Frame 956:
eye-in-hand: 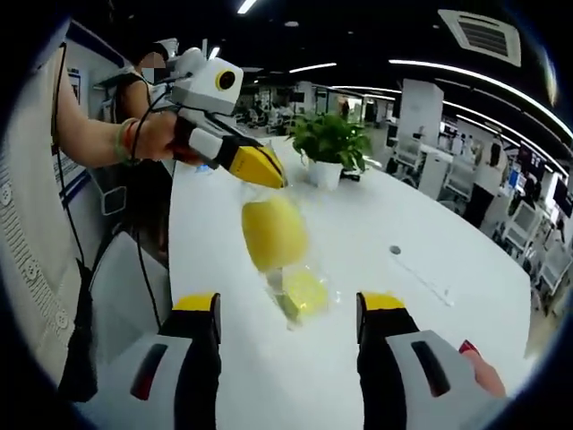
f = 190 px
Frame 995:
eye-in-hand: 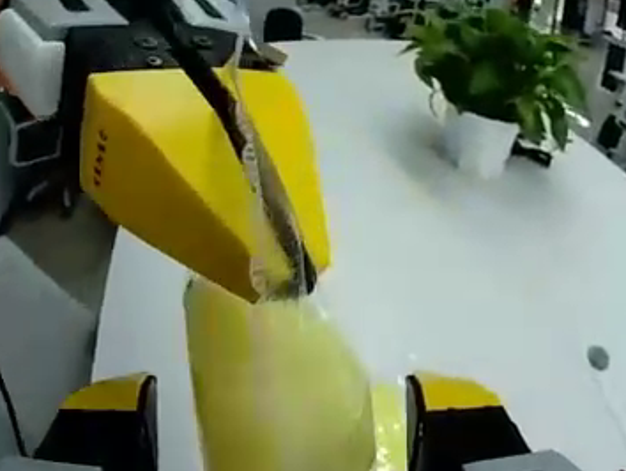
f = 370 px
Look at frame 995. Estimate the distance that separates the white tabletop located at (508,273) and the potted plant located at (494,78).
11.7 in
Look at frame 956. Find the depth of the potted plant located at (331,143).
26.6 in
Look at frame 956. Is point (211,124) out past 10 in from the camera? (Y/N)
N
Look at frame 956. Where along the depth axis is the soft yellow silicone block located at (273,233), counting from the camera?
6.8 in
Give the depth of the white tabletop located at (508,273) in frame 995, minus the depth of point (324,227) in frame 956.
-4.3 in
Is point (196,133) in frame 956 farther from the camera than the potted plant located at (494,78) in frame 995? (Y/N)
N
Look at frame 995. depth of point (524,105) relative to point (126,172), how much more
17.7 in
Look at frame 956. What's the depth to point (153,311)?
10.6 in
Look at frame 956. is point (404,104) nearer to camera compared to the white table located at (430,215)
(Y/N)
N
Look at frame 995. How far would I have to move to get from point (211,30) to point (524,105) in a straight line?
22.9 in
